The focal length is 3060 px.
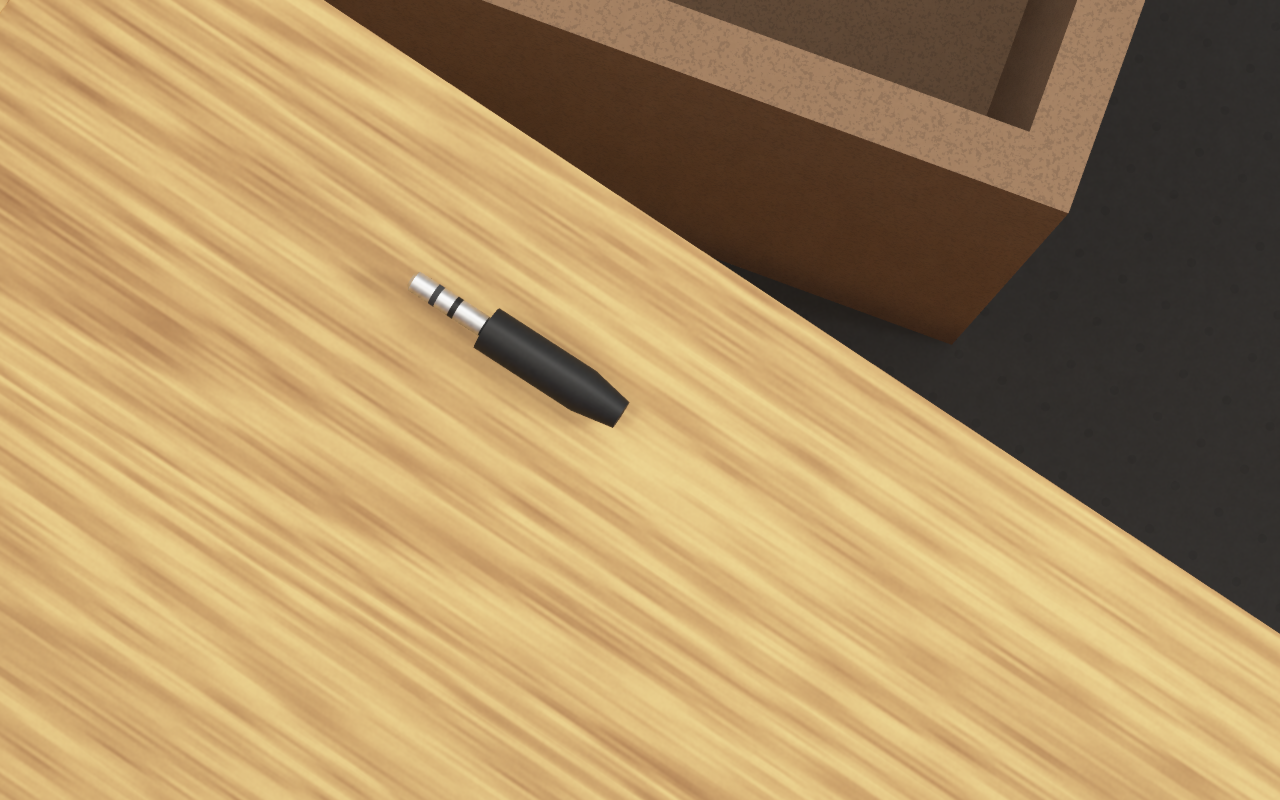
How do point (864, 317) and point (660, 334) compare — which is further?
point (864, 317)

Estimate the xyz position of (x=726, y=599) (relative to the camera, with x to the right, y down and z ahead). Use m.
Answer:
(0.013, 0.031, 0.476)

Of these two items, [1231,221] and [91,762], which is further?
[1231,221]

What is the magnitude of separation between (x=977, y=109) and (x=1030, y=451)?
0.09m

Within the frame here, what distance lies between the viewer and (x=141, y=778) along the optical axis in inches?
18.65

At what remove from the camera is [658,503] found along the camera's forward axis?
477 millimetres

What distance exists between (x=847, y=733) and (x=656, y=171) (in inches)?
9.31

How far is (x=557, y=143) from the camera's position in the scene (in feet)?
2.29

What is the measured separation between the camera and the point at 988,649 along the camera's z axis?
0.47 m

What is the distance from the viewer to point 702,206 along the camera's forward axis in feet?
2.33

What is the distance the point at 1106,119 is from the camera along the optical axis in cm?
78.7

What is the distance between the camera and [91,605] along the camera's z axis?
47.6 centimetres

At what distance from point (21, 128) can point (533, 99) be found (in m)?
0.18

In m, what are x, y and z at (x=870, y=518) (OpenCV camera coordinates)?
(0.036, 0.018, 0.477)

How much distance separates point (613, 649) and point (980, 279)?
21.9 centimetres

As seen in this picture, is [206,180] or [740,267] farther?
[740,267]

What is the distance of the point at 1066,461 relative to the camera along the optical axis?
0.78 m

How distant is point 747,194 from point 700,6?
0.13 metres

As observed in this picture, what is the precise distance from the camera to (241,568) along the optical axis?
1.564 ft

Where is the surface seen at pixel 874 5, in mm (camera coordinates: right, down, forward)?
(60, -101, 787)

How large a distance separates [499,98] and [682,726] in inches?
8.94
